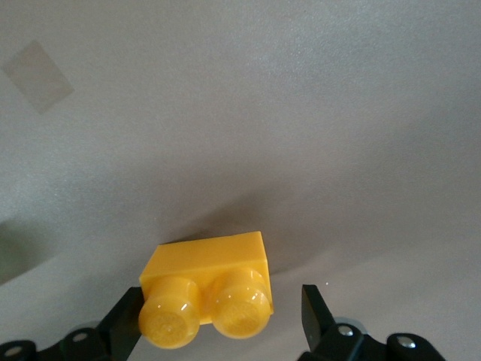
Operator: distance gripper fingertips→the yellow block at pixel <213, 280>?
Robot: approx. 3.2 cm
